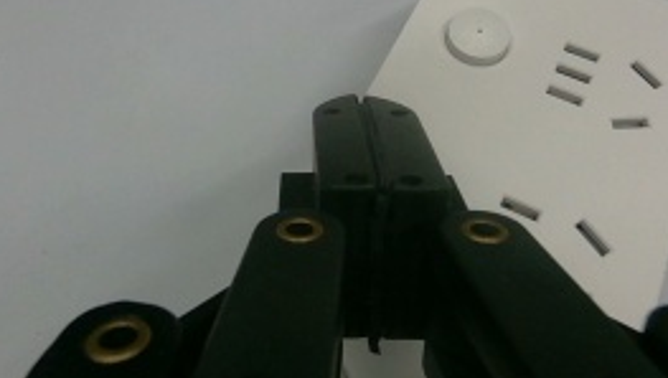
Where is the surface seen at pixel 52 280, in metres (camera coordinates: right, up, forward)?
(-0.070, -0.023, 0.136)

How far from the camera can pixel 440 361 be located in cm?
8.0

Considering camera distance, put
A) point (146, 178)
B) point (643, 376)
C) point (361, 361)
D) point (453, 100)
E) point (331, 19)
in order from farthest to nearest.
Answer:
point (331, 19), point (146, 178), point (453, 100), point (361, 361), point (643, 376)

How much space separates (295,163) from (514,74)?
2.33 inches

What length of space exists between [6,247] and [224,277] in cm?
5.8

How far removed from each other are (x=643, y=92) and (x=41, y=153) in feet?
0.502

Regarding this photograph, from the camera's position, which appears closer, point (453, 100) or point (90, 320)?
point (90, 320)

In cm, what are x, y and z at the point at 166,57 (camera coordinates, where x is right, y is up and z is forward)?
(-5.0, 4.0, 16.4)

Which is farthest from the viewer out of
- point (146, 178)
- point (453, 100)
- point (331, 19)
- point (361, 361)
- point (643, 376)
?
point (331, 19)

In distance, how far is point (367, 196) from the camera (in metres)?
0.083

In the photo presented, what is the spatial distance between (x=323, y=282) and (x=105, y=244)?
3.64 inches

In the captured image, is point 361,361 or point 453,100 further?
point 453,100

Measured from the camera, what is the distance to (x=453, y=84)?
4.90 inches

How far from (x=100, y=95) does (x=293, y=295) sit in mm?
120

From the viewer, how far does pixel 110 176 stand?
148 millimetres

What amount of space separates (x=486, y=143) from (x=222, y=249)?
6.9cm

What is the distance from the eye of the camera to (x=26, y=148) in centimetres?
15.2

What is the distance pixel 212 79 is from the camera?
0.160 meters

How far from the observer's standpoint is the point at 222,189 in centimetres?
14.5

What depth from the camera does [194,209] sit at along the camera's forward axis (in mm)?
143

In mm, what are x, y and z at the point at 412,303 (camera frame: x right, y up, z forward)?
(12, -18, 87)

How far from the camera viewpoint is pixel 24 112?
0.514 feet
